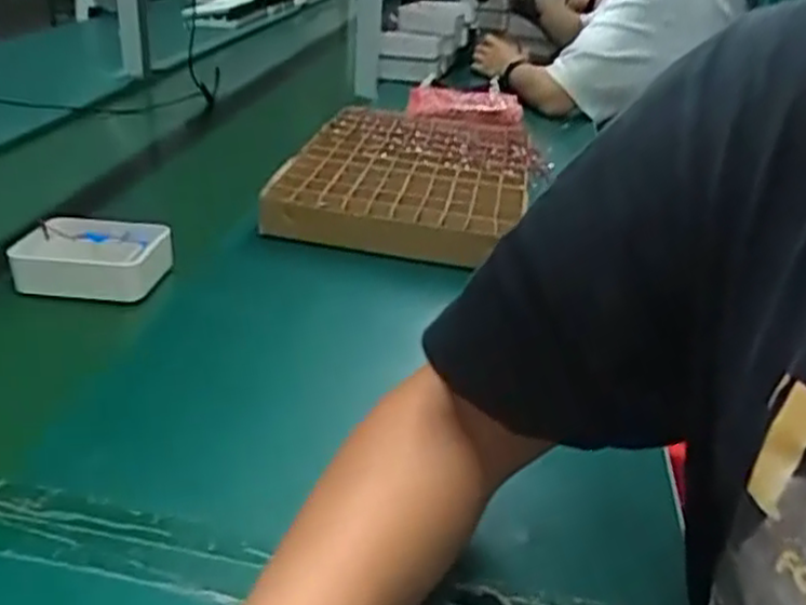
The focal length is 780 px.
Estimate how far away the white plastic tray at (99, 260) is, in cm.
78.2
